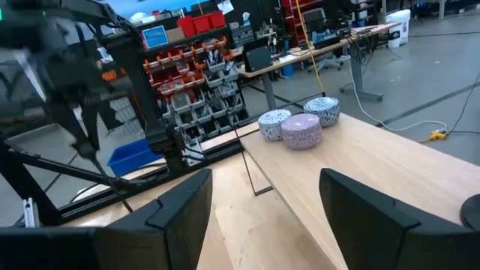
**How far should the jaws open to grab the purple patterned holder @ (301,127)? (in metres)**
0.061

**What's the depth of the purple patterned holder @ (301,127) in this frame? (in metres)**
0.370

